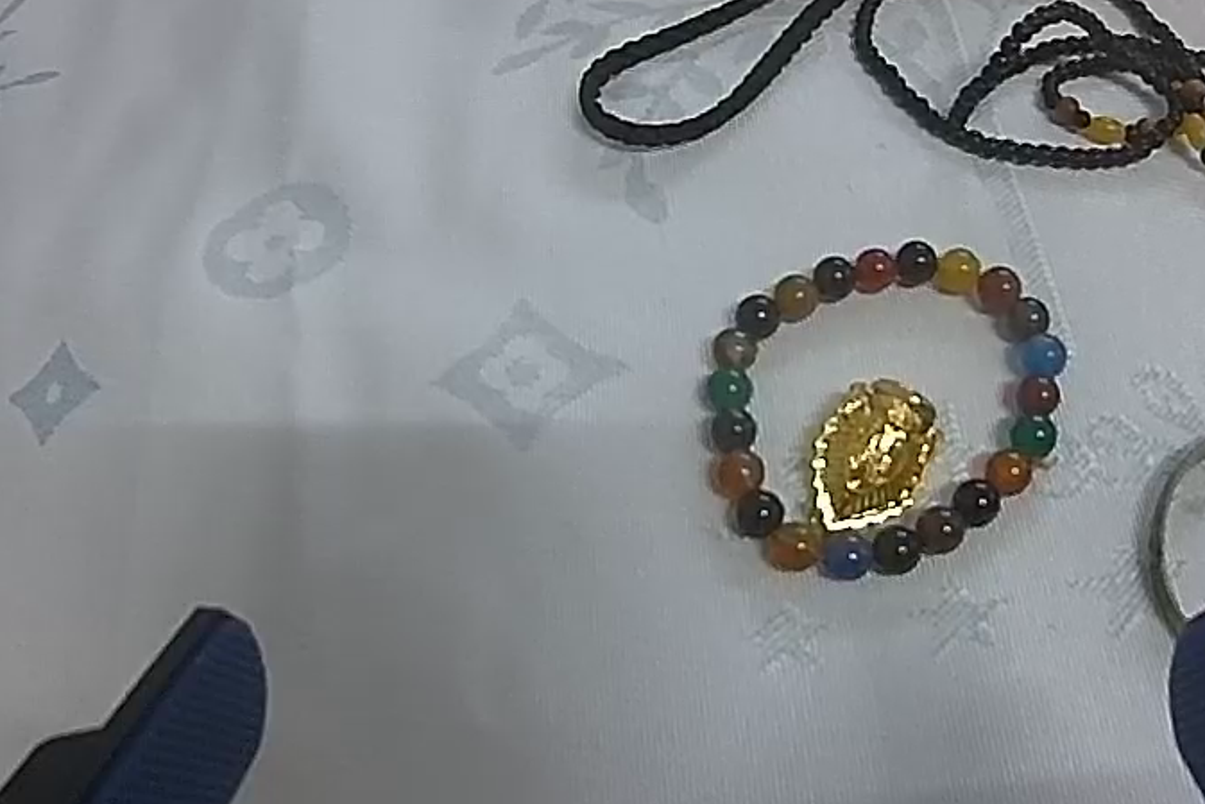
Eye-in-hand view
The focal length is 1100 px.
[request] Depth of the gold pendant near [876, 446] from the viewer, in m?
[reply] ~0.178 meters
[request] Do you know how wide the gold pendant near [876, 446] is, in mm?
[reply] ~21 millimeters
